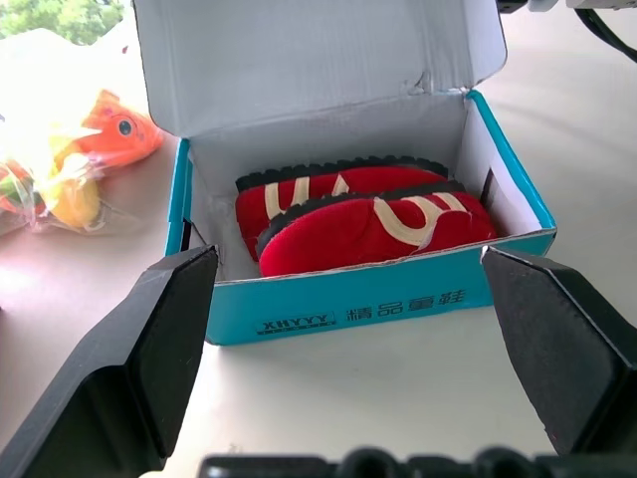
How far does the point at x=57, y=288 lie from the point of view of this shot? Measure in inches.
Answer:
About 12.6 in.
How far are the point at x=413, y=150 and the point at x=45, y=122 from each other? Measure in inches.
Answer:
About 12.5 in.
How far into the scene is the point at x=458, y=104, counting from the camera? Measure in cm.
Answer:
About 27.1 cm.
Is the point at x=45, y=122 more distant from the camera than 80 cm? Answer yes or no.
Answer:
No.
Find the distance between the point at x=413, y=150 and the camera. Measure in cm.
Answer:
About 29.6 cm.
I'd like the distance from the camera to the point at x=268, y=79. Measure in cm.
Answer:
About 27.2 cm.
